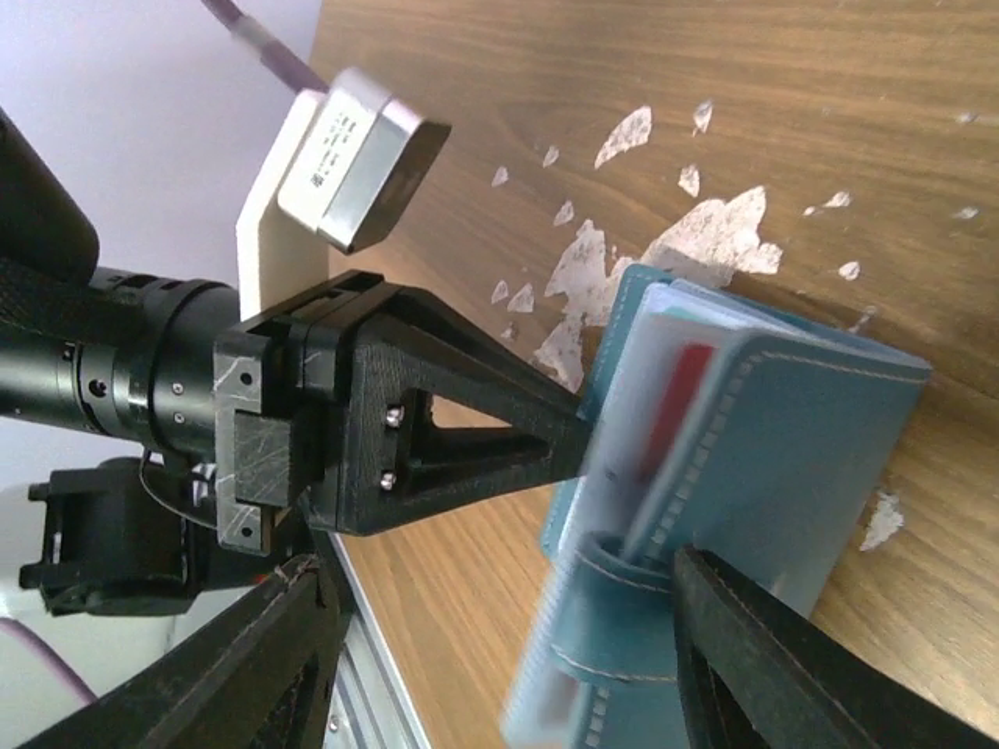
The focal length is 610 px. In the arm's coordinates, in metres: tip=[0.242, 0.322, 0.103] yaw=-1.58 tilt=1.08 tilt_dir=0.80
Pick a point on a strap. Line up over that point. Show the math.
Strap: pixel (39, 305)
Where the gripper would land: (576, 578)
Offset right in the picture: about -0.118 m
Offset up in the picture: about 0.065 m
Picture right, in the arm's axes = (cos(yaw), sin(yaw)) = (cos(-1.58), sin(-1.58)) = (-0.009, -1.000)
Picture up, in the arm's axes = (-sin(yaw), cos(yaw)) = (1.000, -0.009)
Move = offset right * picture right + offset up * picture up = -0.118 * (-0.009, -1.000) + 0.065 * (1.000, -0.009) = (0.066, 0.117) m
Goal = tip + move = (0.242, 0.322) + (0.066, 0.117) = (0.308, 0.439) m
Length of the move = sqrt(0.066^2 + 0.117^2) = 0.134 m
Lined up to begin with (within 0.02 m)? 0.134 >= 0.02, so no
